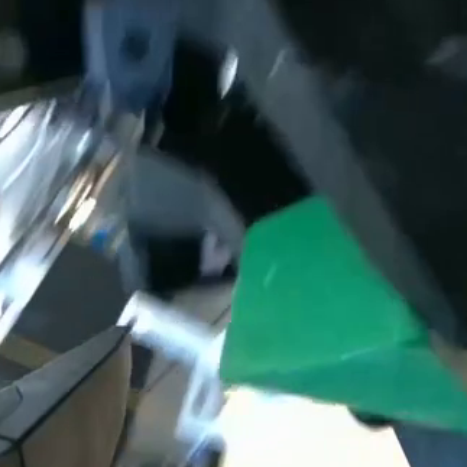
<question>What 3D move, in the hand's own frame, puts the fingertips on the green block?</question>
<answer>4 mm to the right, 27 mm up and 45 mm back in the gripper frame.</answer>
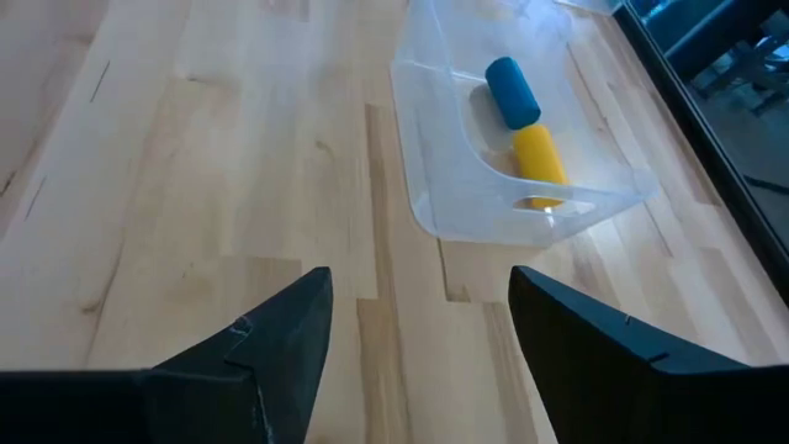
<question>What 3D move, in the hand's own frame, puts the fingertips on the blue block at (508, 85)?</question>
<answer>86 mm to the right, 44 mm up and 262 mm forward in the gripper frame.</answer>
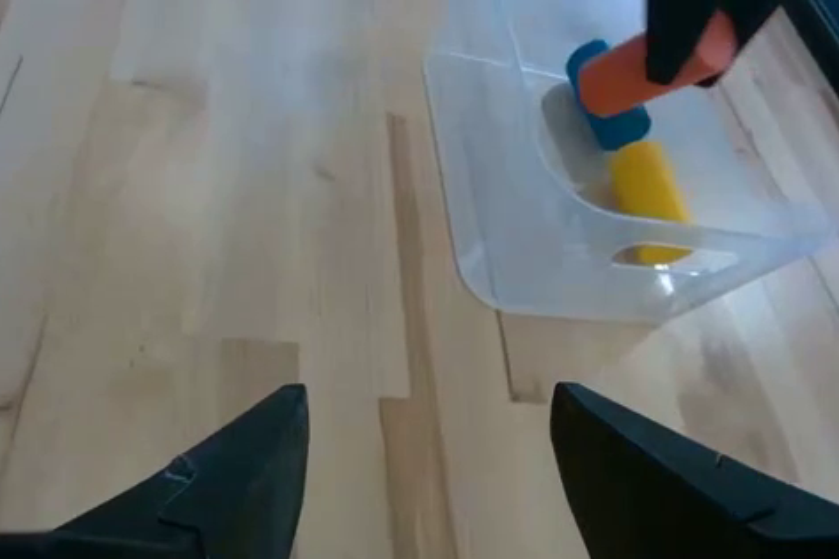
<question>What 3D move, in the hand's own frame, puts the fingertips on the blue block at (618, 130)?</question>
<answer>116 mm to the right, 41 mm up and 242 mm forward in the gripper frame.</answer>
